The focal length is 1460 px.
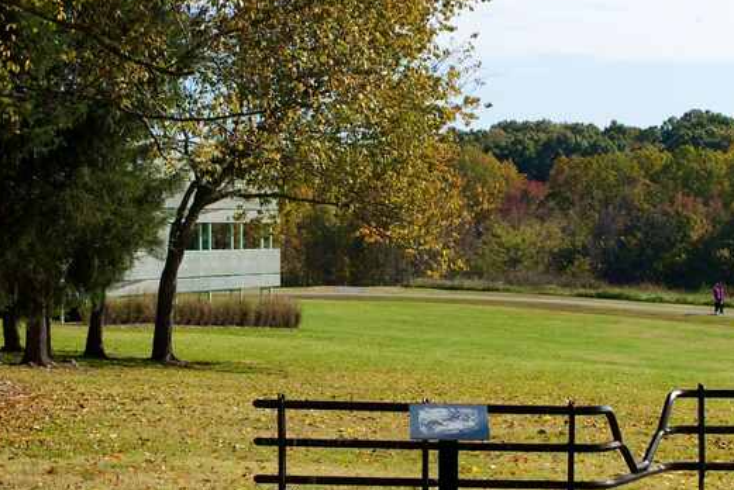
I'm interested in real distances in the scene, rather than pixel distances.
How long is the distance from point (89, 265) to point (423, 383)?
23.3 ft

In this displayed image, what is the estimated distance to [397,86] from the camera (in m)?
28.4

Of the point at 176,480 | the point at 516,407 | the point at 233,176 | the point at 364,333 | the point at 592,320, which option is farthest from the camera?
the point at 592,320

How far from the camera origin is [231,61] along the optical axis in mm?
20986

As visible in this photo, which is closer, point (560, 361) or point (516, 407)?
point (516, 407)

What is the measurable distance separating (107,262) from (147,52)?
432 inches

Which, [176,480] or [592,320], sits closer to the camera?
[176,480]

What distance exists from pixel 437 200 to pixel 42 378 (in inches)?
426

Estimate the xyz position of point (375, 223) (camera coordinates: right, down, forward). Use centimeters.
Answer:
(18, -48, 3202)

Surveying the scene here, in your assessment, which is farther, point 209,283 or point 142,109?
point 209,283

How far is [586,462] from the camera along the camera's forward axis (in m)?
17.8

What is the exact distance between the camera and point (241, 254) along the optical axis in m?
73.9

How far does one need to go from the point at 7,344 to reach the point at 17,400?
13.9m

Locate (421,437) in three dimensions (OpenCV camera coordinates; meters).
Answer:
(0.25, 0.87, 6.70)

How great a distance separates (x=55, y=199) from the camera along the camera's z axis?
2487 cm

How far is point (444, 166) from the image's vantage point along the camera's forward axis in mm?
34325

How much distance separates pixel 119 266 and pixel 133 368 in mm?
3075

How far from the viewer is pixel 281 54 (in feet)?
68.7

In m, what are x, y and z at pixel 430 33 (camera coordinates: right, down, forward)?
(1.27, -4.26, 29.15)

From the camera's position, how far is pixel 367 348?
41.9 metres

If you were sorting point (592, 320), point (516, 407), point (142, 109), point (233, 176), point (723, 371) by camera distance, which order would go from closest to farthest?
1. point (516, 407)
2. point (142, 109)
3. point (233, 176)
4. point (723, 371)
5. point (592, 320)

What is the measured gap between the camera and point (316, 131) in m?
26.3

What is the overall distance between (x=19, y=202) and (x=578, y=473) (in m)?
12.0
